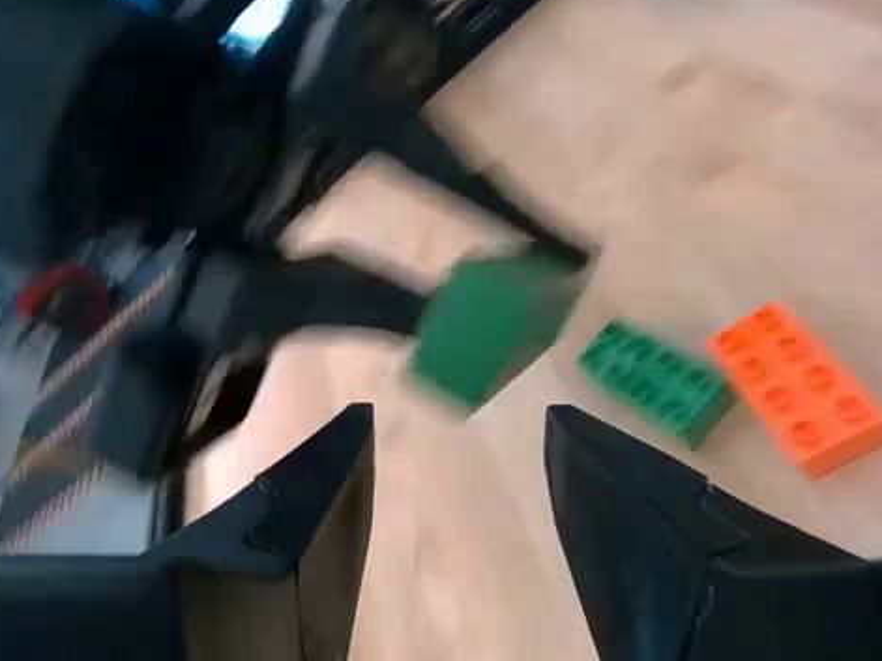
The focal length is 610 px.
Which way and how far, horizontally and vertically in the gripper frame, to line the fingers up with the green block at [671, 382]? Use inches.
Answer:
right: 3.9, down: 2.1
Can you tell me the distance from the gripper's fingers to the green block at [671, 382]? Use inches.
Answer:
7.0
